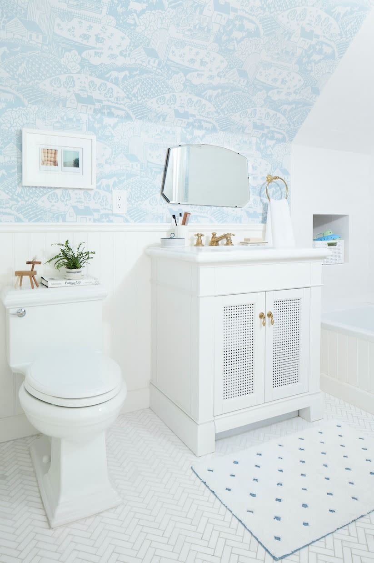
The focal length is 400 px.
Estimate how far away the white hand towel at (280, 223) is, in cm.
256.4
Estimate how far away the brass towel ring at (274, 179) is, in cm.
264.2
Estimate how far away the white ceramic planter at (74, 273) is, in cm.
192.8
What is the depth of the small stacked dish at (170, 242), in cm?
215.2
